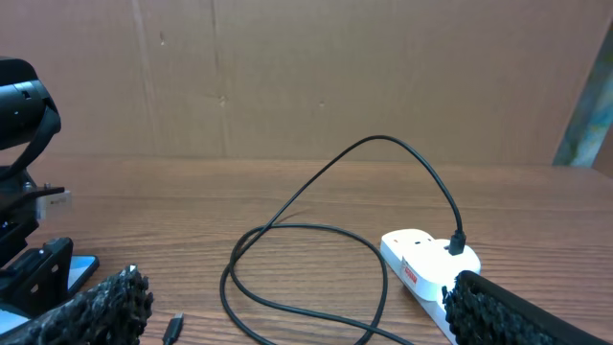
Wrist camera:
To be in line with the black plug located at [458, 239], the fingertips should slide fourteen centimetres right.
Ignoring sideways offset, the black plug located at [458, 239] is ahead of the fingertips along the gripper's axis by sixteen centimetres.
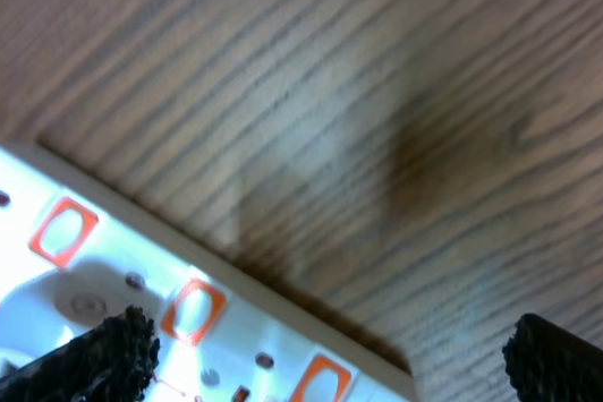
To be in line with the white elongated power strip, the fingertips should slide nine centimetres left.
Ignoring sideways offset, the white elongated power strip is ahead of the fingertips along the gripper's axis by three centimetres.
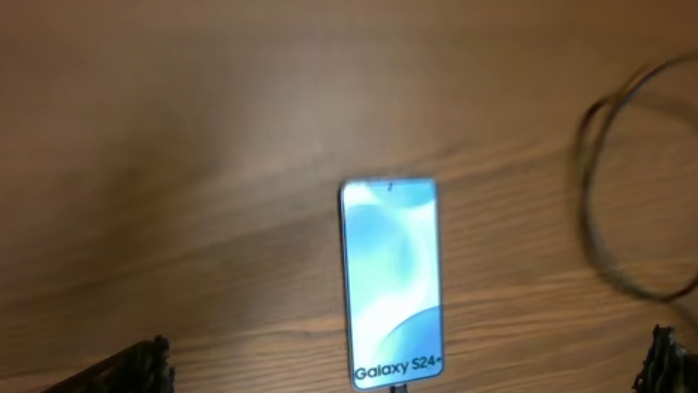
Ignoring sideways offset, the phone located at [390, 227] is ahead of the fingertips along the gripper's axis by twenty-three centimetres.
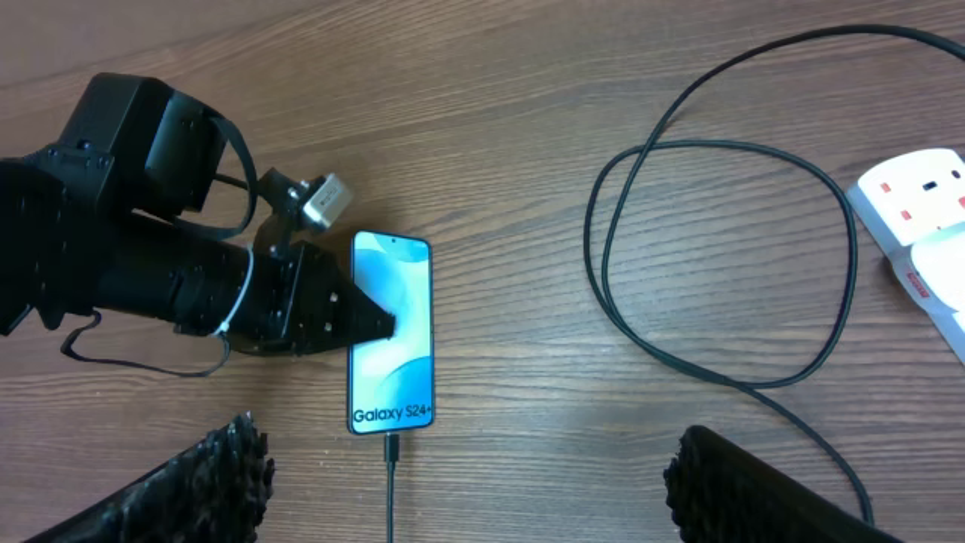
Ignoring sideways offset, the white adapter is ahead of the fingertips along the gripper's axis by twenty-five centimetres.
